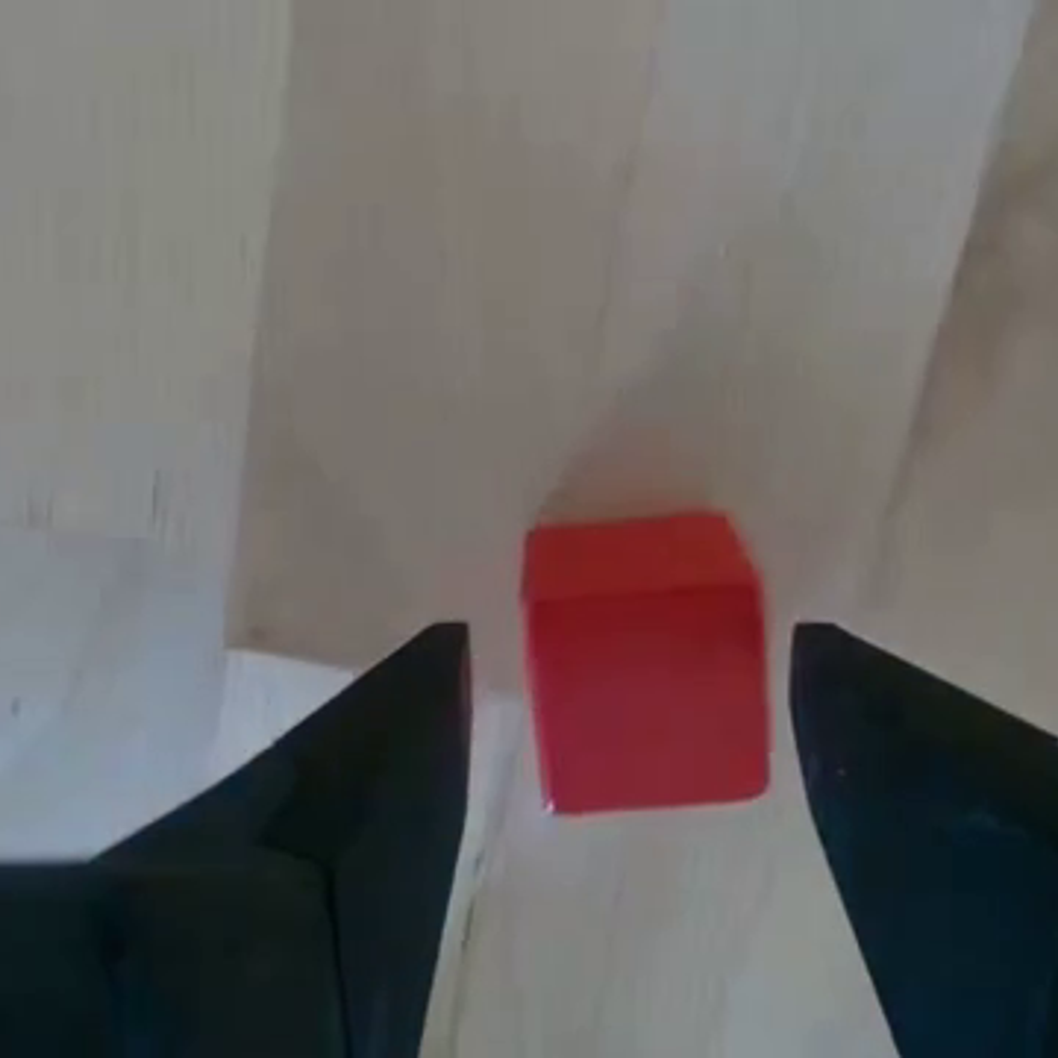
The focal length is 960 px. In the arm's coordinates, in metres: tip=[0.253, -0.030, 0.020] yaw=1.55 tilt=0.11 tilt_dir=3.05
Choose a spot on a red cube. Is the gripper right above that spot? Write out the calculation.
Red cube: pixel (645, 662)
Where the gripper would land: (612, 656)
Gap right in the picture ≈ 0.004 m
Gap up in the picture ≈ -0.001 m
Picture right, in the arm's axes = (cos(yaw), sin(yaw)) = (cos(1.55), sin(1.55)) = (0.021, 1.000)
Picture up, in the arm's axes = (-sin(yaw), cos(yaw)) = (-1.000, 0.021)
Move = gap right · picture right + gap up · picture up = 0.004 · (0.021, 1.000) + (-0.001) · (-1.000, 0.021) = (0.001, 0.004) m
Goal = tip + move = (0.253, -0.030) + (0.001, 0.004) = (0.254, -0.026) m
Distance to move = √(0.001² + 0.004²) = 0.004 m
Lined up (within 0.02 m)? 0.004 < 0.02, so yes
